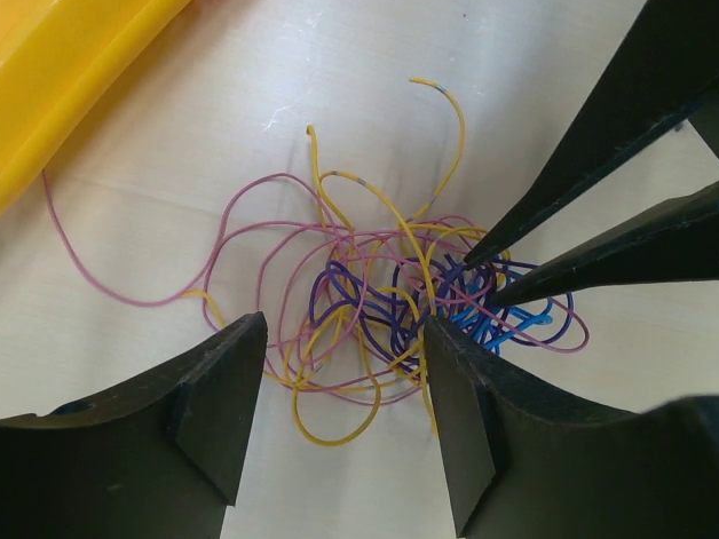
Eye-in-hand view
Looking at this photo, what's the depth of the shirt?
I don't see any shirt in this image.

What's the z-distance of pixel (x=660, y=356) from the camera?
It's about 9 in away.

Where in the image do you see the yellow bin, and how far from the camera (in inches)?
(x=61, y=62), 6 in

